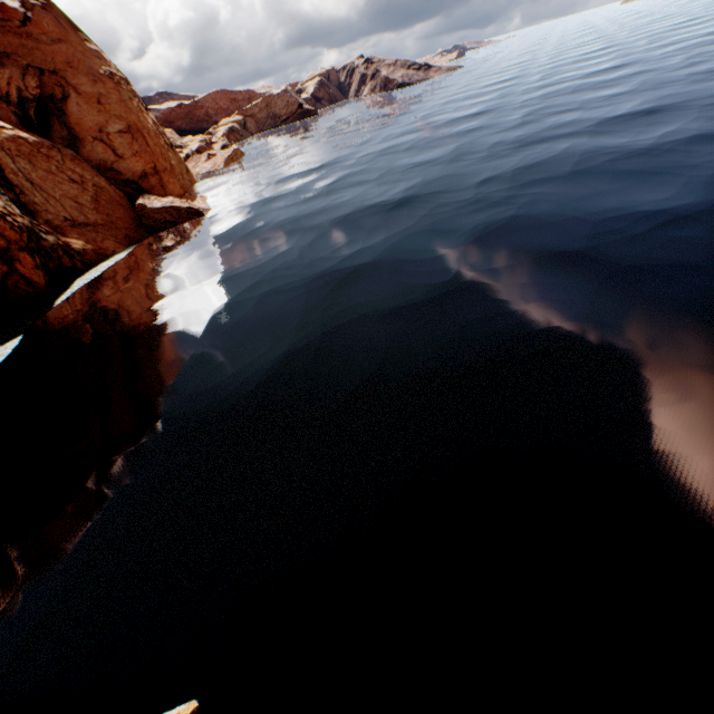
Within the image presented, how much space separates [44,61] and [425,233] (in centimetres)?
3961

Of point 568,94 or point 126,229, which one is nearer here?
point 126,229

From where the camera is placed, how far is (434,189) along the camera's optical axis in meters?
23.1

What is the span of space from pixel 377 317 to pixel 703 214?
1273 centimetres

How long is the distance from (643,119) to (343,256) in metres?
23.9

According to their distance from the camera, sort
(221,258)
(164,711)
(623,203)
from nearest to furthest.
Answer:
1. (164,711)
2. (623,203)
3. (221,258)

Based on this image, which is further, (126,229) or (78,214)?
(126,229)

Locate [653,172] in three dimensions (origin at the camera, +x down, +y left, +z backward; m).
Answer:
(-8.96, -14.38, -17.33)

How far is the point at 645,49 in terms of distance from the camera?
50.0 meters

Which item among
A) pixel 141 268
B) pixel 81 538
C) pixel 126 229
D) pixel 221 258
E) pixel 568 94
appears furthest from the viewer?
pixel 568 94

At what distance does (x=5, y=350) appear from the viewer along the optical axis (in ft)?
61.0

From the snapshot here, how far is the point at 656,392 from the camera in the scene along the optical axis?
7980 millimetres

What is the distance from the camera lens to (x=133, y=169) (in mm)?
36531

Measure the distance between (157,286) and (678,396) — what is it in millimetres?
23566

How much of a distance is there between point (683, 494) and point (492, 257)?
10446 millimetres

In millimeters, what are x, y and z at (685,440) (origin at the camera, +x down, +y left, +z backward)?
(1638, -6475, -7035)

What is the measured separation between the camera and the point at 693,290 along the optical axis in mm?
10250

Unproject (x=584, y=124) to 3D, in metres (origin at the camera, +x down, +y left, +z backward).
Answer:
(-17.53, -17.11, -26.91)

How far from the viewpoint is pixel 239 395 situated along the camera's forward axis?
11.4 metres

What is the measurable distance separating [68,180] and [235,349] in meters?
27.5

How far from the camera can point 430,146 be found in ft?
110

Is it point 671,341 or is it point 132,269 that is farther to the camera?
point 132,269

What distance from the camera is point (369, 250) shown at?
58.7 ft
